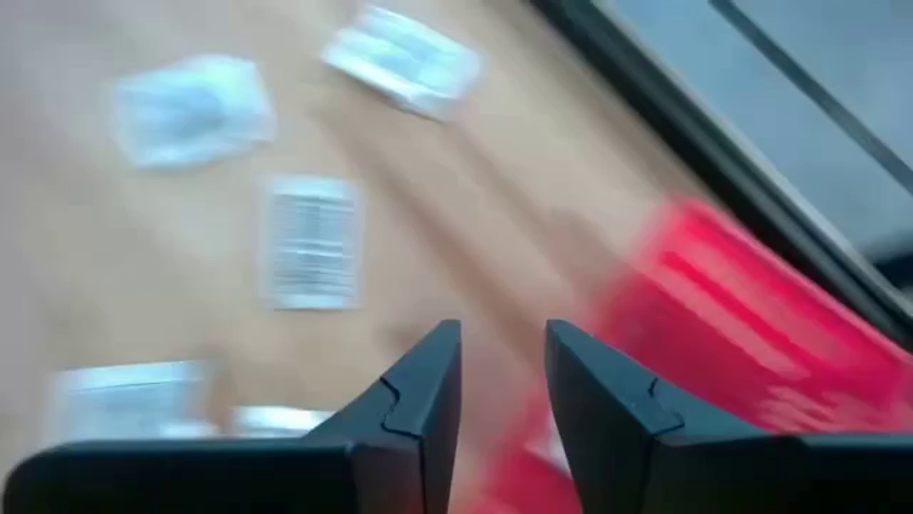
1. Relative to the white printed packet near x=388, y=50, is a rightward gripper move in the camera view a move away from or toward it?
away from
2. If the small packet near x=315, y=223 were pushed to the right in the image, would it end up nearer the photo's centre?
yes
